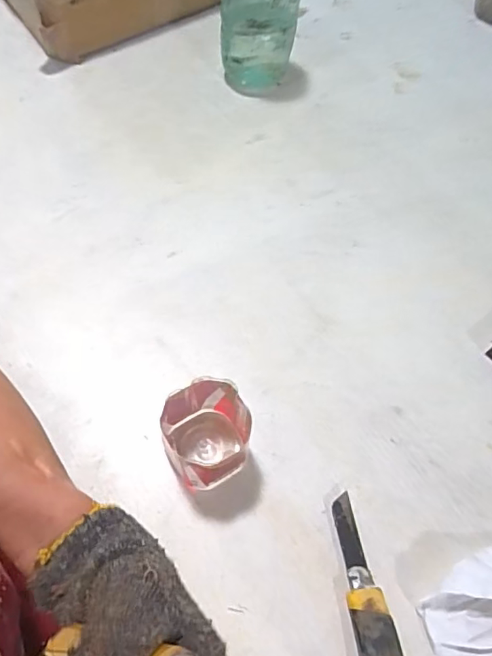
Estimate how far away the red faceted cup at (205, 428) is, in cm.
43.3
